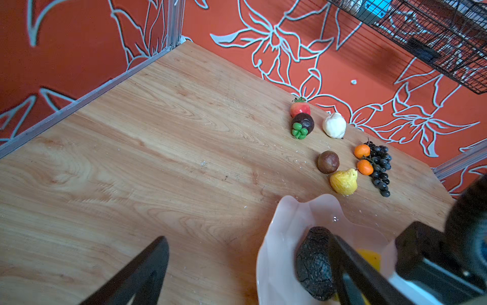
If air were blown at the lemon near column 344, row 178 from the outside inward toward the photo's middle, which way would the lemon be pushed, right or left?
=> left
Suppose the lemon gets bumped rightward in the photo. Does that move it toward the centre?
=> no
